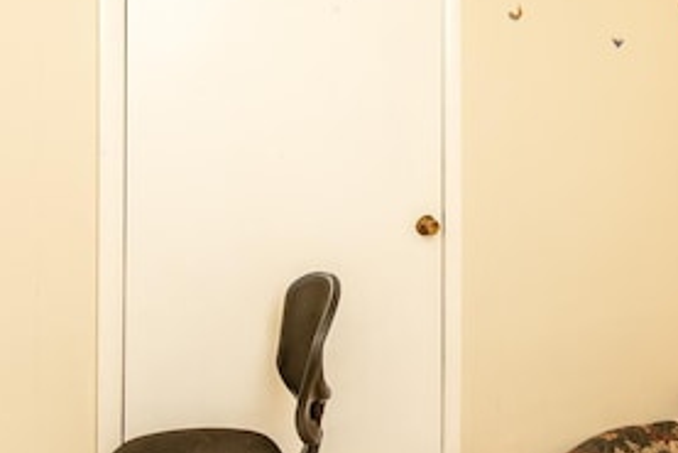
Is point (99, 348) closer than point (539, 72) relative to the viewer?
Yes

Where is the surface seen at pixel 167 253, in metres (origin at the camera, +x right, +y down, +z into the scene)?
(-0.44, 0.06, 2.27)

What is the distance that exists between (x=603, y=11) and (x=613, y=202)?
715mm

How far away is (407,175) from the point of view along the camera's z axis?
2.52m

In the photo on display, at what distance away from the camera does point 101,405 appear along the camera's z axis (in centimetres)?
226

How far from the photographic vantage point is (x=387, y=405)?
2569mm

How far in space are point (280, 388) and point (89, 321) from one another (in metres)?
0.56

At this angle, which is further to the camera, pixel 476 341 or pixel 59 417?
pixel 476 341

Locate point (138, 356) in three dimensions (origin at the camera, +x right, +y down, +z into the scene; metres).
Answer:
(-0.50, 0.33, 2.28)

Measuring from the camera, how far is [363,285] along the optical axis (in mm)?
2503

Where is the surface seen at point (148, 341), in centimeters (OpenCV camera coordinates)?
(-48, 29, 229)

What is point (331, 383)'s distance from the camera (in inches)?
98.6

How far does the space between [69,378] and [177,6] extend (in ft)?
3.25

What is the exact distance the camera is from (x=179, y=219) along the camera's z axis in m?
2.27

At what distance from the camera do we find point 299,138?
2374mm

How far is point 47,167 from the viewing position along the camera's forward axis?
2149 mm

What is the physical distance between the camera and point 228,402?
239 cm

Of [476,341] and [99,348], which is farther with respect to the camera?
[476,341]

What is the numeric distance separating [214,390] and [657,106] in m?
1.86

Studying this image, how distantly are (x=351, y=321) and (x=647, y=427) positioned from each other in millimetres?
1262

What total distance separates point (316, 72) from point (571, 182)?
1029 millimetres
